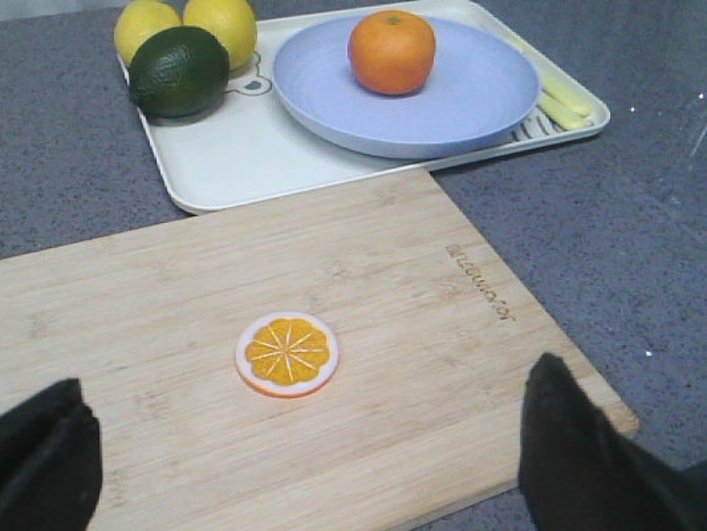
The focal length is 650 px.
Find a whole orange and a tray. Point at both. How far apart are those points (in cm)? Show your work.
Whole orange: at (393, 43), depth ≈ 52.5 cm
Tray: at (242, 153), depth ≈ 50.8 cm
Gap across the image ≈ 15.1 cm
Depth gap = 52.5 - 50.8 = 1.7 cm
Straight-line distance = √(gap across the image² + depth gap²) = √(15.1² + 1.7²) = 15.2 cm
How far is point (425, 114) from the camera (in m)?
0.554
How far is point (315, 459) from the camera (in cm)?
31.6
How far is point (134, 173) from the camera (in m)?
0.487
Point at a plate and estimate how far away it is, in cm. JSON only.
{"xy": [480, 89], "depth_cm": 58.1}
